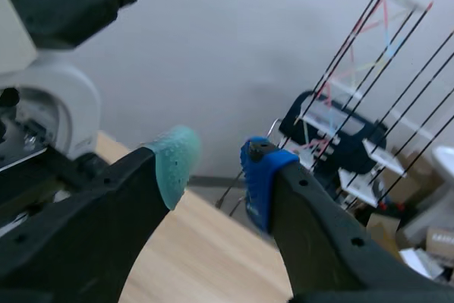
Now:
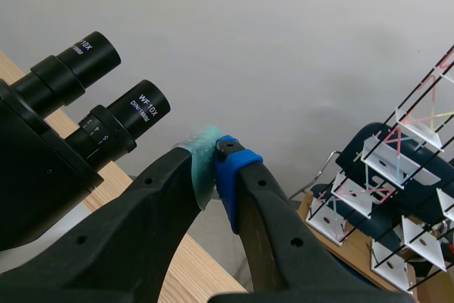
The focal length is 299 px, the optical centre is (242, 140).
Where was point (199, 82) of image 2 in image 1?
[143, 61]
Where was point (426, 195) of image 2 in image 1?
[354, 147]
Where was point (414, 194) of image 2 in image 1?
[345, 145]
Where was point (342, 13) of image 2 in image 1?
out of view
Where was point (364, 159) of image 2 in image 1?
[302, 117]
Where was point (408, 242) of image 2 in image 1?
[345, 186]
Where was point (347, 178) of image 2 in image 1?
[288, 139]
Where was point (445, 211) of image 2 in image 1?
[370, 153]
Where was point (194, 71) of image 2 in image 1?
[138, 50]
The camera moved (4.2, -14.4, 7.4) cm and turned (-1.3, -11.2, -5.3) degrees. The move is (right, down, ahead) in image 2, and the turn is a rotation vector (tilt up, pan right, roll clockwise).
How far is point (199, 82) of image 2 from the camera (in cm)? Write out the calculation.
In image 1: (143, 61)
Lens distortion: small
With the camera's turn undone = (143, 61) rotated by (1.3, 11.2, 5.3) degrees = (212, 51)
Shift in y = 51 - 82 = -31 px
Pixels from centre = 51 - 140 = -89 px
Depth = (focal length * move down - pixels from centre * move ahead) / shift = (299 * (-14.4) - (-89) * 7.4) / (-31) = (-4305.6 - (-658.6)) / (-31) = -3647 / (-31) = 117.6 cm
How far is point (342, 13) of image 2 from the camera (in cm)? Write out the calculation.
In image 1: out of view, so can't triangulate
Depth: about 104.9 cm
